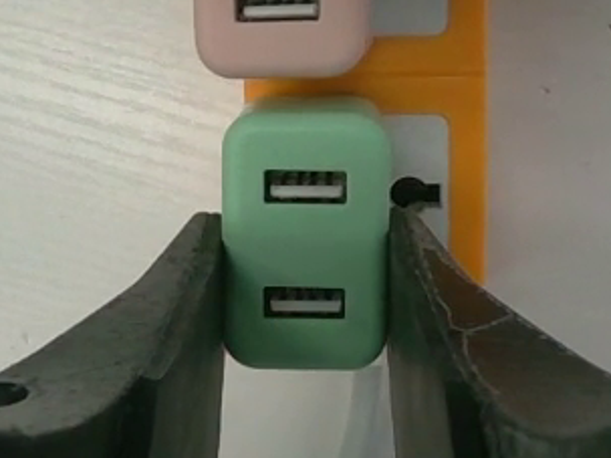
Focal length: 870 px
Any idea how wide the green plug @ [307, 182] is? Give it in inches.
1.0 inches.
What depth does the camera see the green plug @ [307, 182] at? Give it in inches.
5.1 inches.
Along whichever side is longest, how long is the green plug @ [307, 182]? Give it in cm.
4.0 centimeters.
